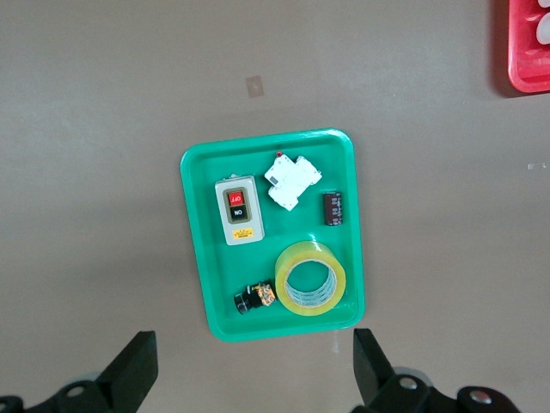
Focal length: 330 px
Moving left or right — which one takes the gripper away from the tape?
Left

Does a move to the right take the gripper away from the green tray seen at <228, 268>? (yes/no)
Yes

